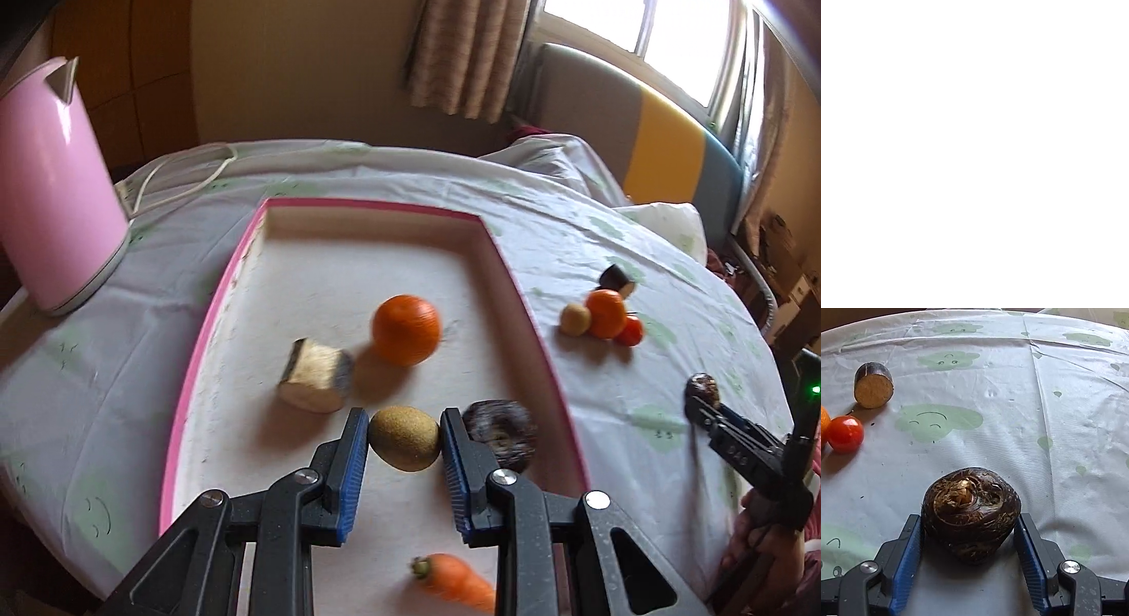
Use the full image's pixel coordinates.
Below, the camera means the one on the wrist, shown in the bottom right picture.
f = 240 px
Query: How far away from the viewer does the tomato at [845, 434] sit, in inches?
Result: 6.2 inches
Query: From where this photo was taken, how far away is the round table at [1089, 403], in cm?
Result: 18.6 centimetres
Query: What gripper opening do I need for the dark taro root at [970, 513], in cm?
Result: 4.4 centimetres
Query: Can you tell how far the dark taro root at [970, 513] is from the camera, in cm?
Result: 10.4 centimetres
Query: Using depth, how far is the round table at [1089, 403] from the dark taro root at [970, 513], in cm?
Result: 14.9 centimetres
